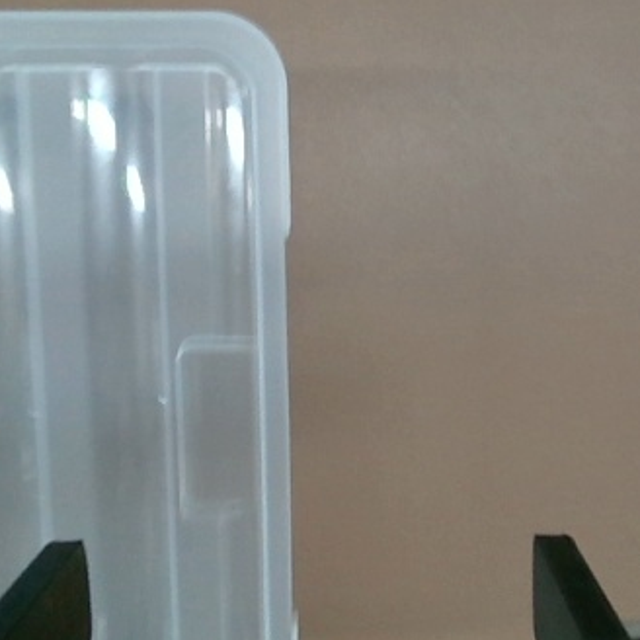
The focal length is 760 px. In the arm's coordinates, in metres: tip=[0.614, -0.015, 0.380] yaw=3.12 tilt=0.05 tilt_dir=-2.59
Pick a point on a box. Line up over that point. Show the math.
Box: at (51, 379)
Going straight down, the gripper lands at: (320, 314)
Error right in the picture ≈ -0.157 m
Error up in the picture ≈ -0.023 m
Picture right, in the arm's axes = (cos(yaw), sin(yaw)) = (cos(3.12), sin(3.12)) = (-1.000, 0.022)
Picture up, in the arm's axes = (-sin(yaw), cos(yaw)) = (-0.022, -1.000)
Move = error right × picture right + error up × picture up = -0.157 × (-1.000, 0.022) + (-0.023) × (-0.022, -1.000) = (0.158, 0.020) m
New position = tip + move = (0.614, -0.015) + (0.158, 0.020) = (0.772, 0.005) m
Distance to move = √(0.158² + 0.020²) = 0.159 m
Lined up before moving (within 0.02 m)? 0.159 ≥ 0.02, so no
